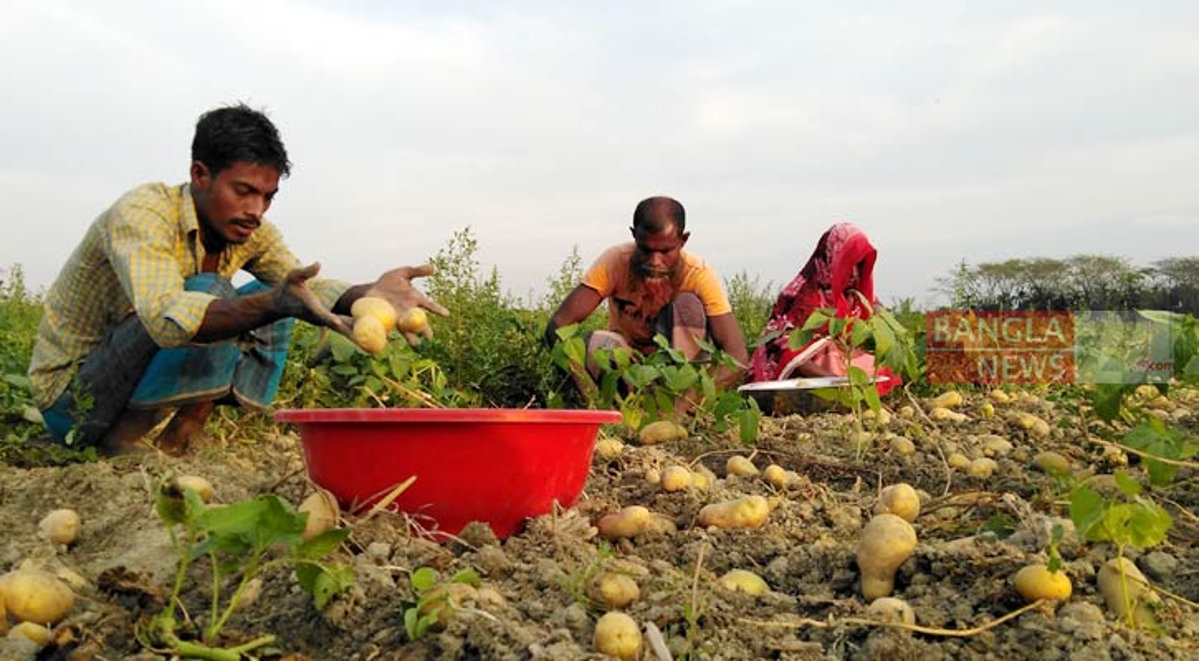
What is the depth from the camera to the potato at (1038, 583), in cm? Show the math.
Opposite edges: (1012, 582), (1071, 583)
Actual size across the view ≈ 10.0 cm
Size in the image = sqrt((1071 - 1012)^2 + (583 - 582)^2) = 59 px
Focal length ≈ 1010 px
Depth = focal length * actual size / size in the image = 1010 * 10.0 / 59 = 171.2 cm
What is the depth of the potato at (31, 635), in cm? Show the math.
Opposite edges: (13, 626), (51, 641)
Actual size across the view ≈ 7.1 cm
Size in the image = sqrt((51 - 13)^2 + (641 - 626)^2) = 41 px
Depth = focal length * actual size / size in the image = 1010 * 7.1 / 41 = 174.9 cm
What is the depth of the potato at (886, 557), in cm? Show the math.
Opposite edges: (905, 520), (863, 596)
Actual size across the view ≈ 16.3 cm
Size in the image = sqrt((905 - 863)^2 + (596 - 520)^2) = 87 px
Depth = focal length * actual size / size in the image = 1010 * 16.3 / 87 = 189.2 cm
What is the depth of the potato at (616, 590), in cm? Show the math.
Opposite edges: (585, 589), (640, 589)
Actual size across the view ≈ 9.4 cm
Size in the image = 640 - 585 = 55 px
Depth = focal length * actual size / size in the image = 1010 * 9.4 / 55 = 172.6 cm
